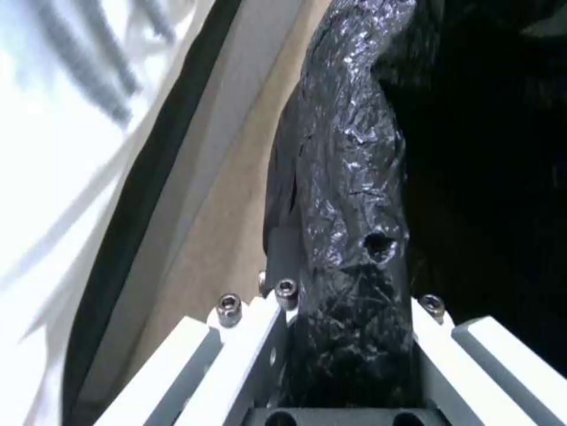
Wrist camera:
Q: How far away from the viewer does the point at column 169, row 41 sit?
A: 33.2 cm or so.
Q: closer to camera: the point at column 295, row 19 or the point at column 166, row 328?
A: Going with the point at column 166, row 328.
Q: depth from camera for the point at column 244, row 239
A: The depth is 56.8 cm.
